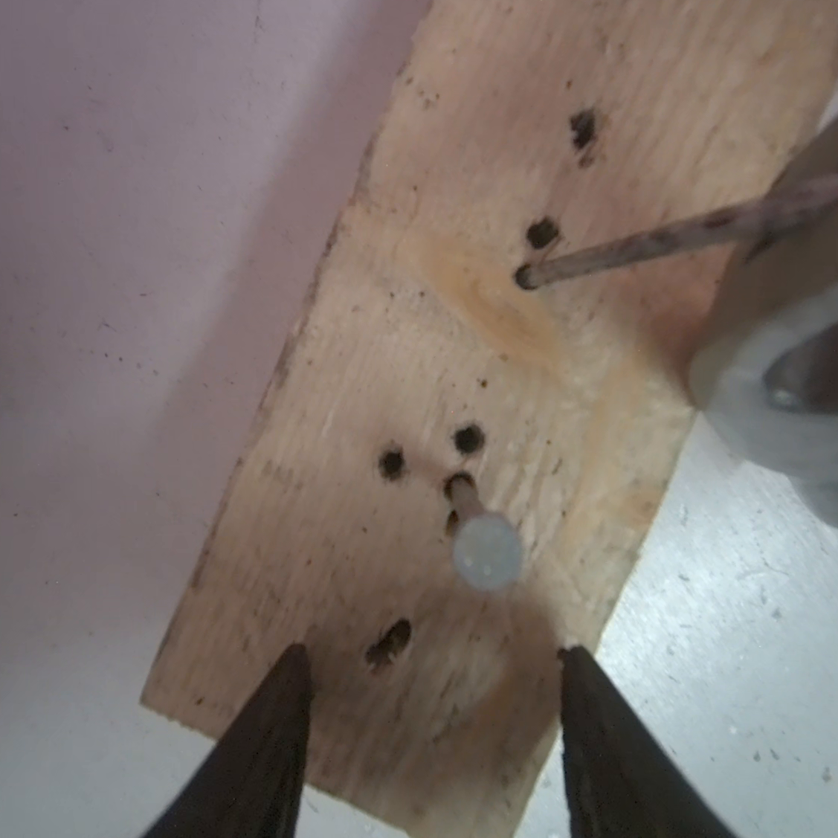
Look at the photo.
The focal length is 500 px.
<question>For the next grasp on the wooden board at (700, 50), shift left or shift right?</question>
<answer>The answer is right.</answer>
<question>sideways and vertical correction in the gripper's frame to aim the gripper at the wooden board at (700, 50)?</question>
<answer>Shift 51 millimetres to the right and 99 millimetres up.</answer>
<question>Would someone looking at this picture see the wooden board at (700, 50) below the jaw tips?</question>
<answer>No.</answer>
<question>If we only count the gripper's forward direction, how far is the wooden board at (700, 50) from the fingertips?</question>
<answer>About 49 millimetres.</answer>
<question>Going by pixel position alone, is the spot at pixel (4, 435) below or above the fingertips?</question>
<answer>In the picture, the spot at pixel (4, 435) is above the fingertips.</answer>
